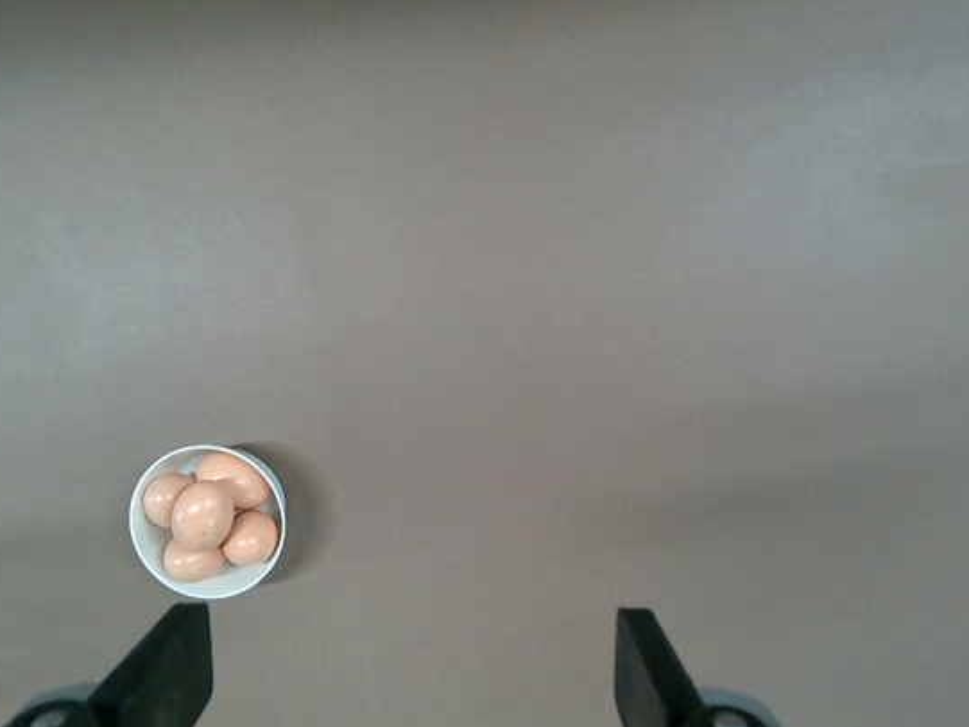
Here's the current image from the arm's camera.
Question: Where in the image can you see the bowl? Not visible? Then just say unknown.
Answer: (138, 516)

